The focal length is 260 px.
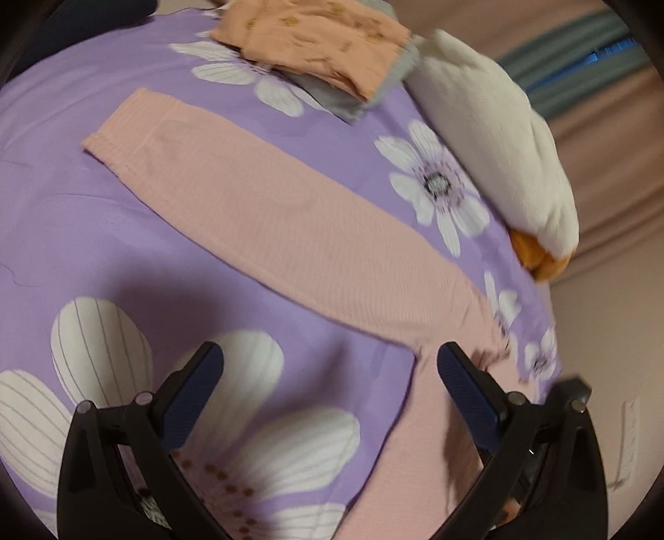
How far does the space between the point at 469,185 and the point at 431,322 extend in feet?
0.912

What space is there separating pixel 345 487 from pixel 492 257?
445mm

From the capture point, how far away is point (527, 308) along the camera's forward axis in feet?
1.479

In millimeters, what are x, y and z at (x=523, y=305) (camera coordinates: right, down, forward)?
(422, 74, 449)

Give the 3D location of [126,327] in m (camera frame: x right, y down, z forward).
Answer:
(-0.118, 0.031, 0.108)

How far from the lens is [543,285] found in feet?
2.170

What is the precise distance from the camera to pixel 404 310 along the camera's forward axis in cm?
23.7

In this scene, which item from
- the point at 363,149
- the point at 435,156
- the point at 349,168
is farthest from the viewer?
the point at 435,156

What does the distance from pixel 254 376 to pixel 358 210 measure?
0.184 meters

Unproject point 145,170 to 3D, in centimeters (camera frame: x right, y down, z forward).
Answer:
(-13.6, -7.4, 13.6)

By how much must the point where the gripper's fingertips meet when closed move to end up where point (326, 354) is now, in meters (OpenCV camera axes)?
(-0.005, 0.026, 0.053)

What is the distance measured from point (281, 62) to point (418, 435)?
45.3cm

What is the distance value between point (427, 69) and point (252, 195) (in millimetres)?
381

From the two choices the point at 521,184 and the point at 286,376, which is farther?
the point at 521,184

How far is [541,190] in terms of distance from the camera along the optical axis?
0.320 m

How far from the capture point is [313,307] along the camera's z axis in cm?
19.0

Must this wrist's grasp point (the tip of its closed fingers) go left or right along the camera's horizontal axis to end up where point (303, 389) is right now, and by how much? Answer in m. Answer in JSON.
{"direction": "left", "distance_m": 0.021}

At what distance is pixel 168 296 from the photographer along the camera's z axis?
0.130 meters

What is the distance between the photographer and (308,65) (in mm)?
245

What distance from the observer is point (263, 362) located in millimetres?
153

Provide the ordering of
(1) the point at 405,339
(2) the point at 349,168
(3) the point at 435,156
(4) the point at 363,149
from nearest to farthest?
(1) the point at 405,339 < (2) the point at 349,168 < (4) the point at 363,149 < (3) the point at 435,156

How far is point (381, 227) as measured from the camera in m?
0.264

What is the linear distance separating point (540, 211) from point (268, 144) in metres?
0.457

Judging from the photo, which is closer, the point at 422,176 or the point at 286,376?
the point at 286,376

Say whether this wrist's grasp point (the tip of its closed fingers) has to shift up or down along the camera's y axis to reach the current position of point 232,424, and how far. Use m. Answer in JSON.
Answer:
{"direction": "down", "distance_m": 0.057}

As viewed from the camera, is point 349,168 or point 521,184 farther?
point 521,184

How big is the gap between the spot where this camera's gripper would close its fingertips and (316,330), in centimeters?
5.7
